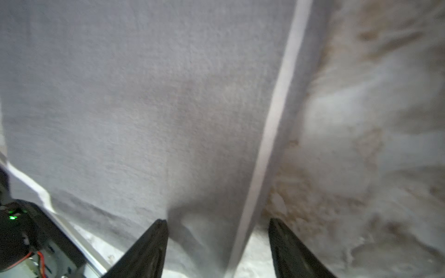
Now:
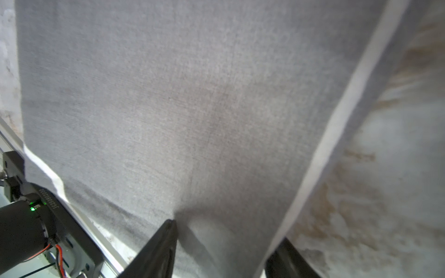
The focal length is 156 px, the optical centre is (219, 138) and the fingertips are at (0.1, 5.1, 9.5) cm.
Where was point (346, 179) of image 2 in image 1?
[280, 162]
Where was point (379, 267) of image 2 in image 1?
[313, 236]
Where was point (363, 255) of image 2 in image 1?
[299, 227]
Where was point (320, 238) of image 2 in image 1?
[266, 216]
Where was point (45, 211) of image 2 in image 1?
[25, 219]
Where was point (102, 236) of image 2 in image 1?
[82, 239]
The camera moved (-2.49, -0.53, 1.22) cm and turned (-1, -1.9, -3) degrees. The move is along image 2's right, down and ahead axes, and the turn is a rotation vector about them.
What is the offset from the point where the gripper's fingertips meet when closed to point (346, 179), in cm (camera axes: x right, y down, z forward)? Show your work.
In image 1: (280, 162)
Lens distortion: small
Corrected for the turn = (280, 162) rotated by (1, 1.9, 3) degrees = (285, 163)
Shift in x = 285 − 346 = -61 px
Pixels from centre = 285 − 219 = 66 px
Depth = (focal length × move right − pixels from centre × move ahead) / shift = (156 × (-2.49) − 66 × 1.22) / (-61) = (-388.44 − 80.52) / (-61) = -468.96 / (-61) = 7.7 cm
Right of the camera = (x − centre x) × depth / focal length = (346 − 219) × 7.7 / 156 = 6.3 cm
Down from the camera = (y − centre y) × depth / focal length = (179 − 138) × 7.7 / 156 = 2.0 cm
Offset = (right, down, depth) − fingertips = (6.3, 2.0, 7.7) − (0.1, 5.1, 9.5) = (6.2, -3.1, -1.8) cm
If I closed now, would that point be between the fingertips? no
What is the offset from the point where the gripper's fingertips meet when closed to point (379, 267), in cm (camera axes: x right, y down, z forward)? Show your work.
In image 1: (313, 236)
Lens distortion: small
Corrected for the turn = (313, 236) rotated by (1, 1.9, 3) degrees = (314, 239)
Shift in x = 314 − 379 = -65 px
Pixels from centre = 314 − 219 = 95 px
Depth = (focal length × move right − pixels from centre × move ahead) / shift = (156 × (-2.49) − 95 × 1.22) / (-65) = (-388.44 − 115.9) / (-65) = -504.34 / (-65) = 7.8 cm
Right of the camera ≈ 8.1 cm
Down from the camera ≈ 6.0 cm
Offset = (right, down, depth) − fingertips = (8.1, 6.0, 7.8) − (0.1, 5.1, 9.5) = (8.0, 0.9, -1.7) cm
If I closed now, would that point be between the fingertips? no
